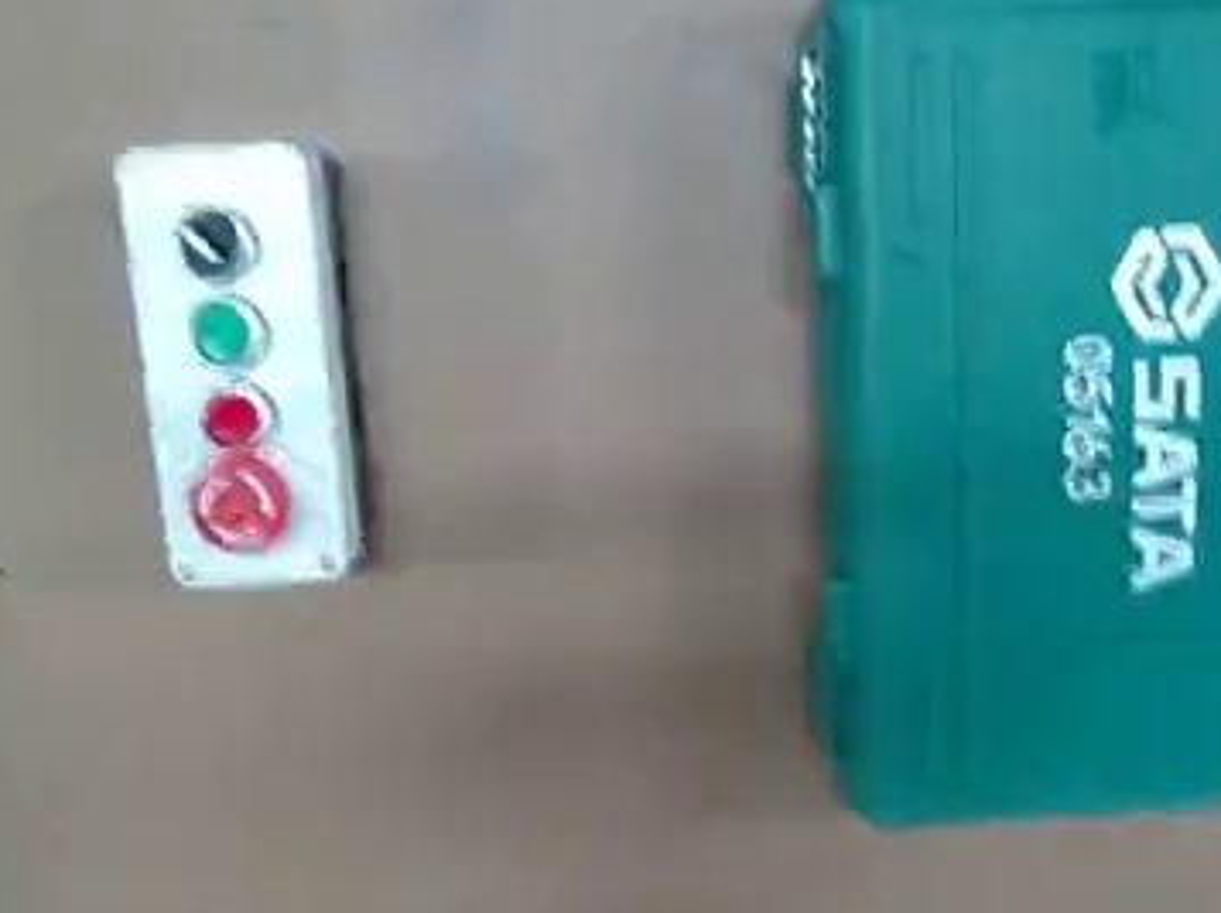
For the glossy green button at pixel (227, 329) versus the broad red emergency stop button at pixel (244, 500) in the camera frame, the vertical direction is up.
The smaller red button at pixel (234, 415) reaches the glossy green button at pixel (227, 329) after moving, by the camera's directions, 0.1 cm to the left, 3.2 cm up and 0.7 cm back.
